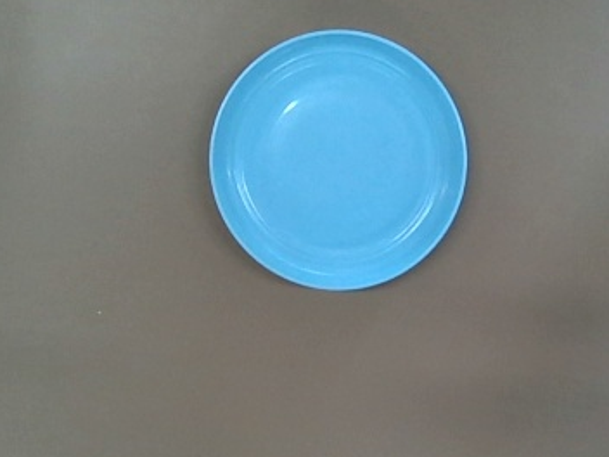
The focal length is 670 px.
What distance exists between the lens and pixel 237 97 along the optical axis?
0.530m

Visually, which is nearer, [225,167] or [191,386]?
[225,167]

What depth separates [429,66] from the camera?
1.739 ft

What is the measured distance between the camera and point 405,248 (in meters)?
0.538

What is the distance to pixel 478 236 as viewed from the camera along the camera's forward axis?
545mm

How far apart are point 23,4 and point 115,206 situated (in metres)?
0.167

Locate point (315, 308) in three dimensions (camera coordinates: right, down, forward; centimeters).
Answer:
(1.0, 6.8, 56.2)

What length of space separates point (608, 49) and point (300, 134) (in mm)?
251

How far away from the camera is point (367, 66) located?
52.4cm

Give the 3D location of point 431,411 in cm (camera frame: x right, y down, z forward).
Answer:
(11.1, 15.9, 56.8)

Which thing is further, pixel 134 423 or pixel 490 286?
pixel 134 423

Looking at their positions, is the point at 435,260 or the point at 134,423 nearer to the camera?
the point at 435,260

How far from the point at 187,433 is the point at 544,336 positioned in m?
0.320

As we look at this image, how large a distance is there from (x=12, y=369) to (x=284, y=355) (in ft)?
0.767

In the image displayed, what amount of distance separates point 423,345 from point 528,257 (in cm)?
11.5

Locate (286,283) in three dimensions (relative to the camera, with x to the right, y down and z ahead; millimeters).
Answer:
(-14, 46, 561)

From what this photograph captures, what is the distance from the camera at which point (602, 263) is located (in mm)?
542

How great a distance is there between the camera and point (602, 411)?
55.9 centimetres

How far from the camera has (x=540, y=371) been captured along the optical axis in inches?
21.94

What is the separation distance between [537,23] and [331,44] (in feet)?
0.530

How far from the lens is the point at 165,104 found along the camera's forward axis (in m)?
0.547
